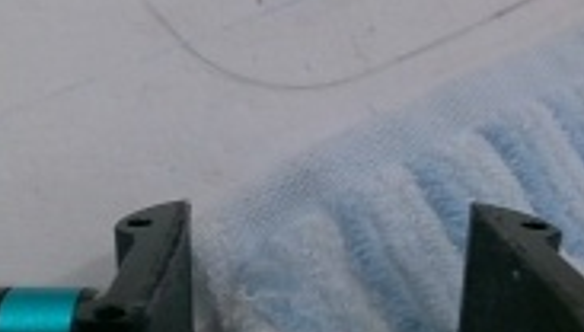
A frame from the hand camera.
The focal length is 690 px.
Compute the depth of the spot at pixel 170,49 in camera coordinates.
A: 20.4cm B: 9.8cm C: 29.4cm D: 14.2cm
D
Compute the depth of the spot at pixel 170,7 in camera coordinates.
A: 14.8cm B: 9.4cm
A
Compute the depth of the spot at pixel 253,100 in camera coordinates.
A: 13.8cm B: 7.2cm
A
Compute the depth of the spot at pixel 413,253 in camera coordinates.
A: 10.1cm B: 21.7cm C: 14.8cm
A
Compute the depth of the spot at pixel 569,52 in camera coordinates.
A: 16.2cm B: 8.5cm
A
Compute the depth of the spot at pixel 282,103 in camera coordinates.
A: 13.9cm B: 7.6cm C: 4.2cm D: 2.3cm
A
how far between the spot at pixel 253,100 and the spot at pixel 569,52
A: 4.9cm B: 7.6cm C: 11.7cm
B
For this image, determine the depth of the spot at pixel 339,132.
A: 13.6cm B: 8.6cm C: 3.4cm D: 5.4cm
A
